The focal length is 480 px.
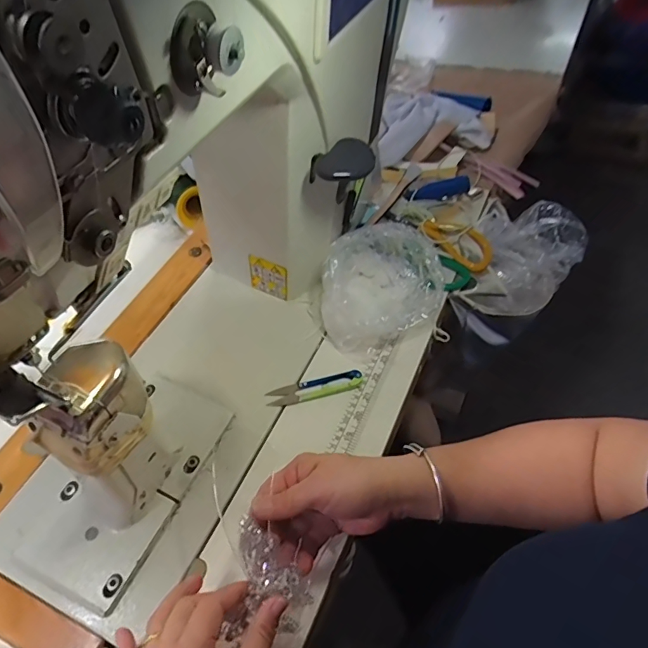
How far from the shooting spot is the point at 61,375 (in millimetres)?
314

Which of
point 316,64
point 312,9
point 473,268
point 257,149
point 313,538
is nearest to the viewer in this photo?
point 312,9

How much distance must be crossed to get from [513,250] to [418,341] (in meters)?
0.210

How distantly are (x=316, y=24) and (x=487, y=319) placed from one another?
415 mm

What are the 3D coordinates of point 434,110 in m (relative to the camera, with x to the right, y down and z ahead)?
(0.179, -0.344, 0.768)

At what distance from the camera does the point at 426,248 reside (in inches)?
21.29

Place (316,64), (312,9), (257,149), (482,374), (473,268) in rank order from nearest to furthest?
(312,9), (316,64), (257,149), (473,268), (482,374)

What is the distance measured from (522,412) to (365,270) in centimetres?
144.7

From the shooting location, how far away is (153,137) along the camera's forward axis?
0.758 feet

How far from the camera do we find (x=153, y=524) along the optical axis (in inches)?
16.70

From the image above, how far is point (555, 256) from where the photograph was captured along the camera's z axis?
60.5cm

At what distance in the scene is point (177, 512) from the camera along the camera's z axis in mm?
437

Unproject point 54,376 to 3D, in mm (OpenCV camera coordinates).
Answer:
(-177, 34, 314)

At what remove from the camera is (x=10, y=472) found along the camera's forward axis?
1.478 feet

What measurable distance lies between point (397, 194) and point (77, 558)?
554mm

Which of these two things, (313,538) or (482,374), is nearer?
(313,538)

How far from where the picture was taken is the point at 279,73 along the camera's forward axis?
0.331 meters

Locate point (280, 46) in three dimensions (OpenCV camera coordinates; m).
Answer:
(-0.027, -0.175, 0.301)

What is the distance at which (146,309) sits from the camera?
56.8 cm

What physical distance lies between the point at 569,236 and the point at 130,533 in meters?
0.577

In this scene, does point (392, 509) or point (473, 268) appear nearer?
point (392, 509)

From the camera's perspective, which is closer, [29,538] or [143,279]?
[29,538]

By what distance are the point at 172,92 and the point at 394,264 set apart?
0.382 metres
